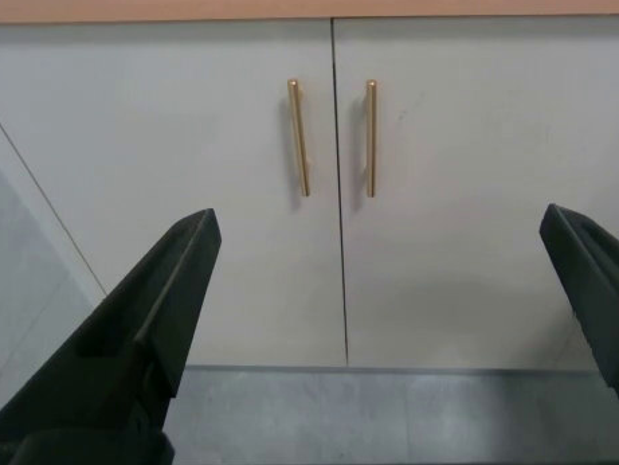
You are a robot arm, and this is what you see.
the surface at (435, 57) z distance from camera:
47.0 cm
estimated depth of the surface at (214, 413):
99.3 cm
the surface at (283, 187) depth from viewpoint:
61.1 cm
nearer of the surface at (266, 389) and the surface at (380, 332):
the surface at (380, 332)
distance from camera to the surface at (285, 436):
94.1 cm
distance between the surface at (266, 389) and the surface at (380, 332):
35.1 cm
the surface at (496, 315) camera range:
77.1 cm
